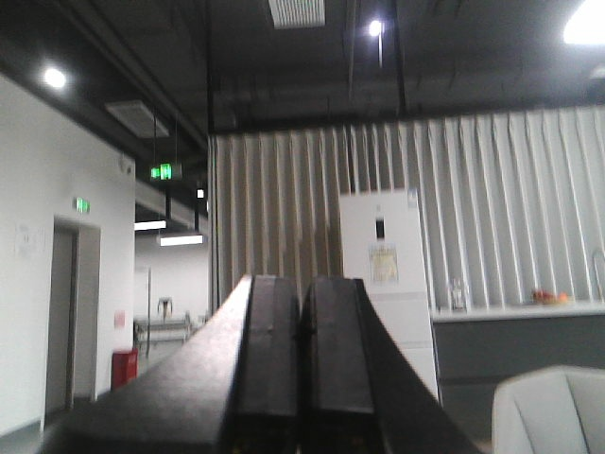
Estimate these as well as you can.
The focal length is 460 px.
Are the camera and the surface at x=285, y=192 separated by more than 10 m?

no

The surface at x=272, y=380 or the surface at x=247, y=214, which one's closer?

the surface at x=272, y=380

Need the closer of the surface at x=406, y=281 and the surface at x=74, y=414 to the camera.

the surface at x=74, y=414

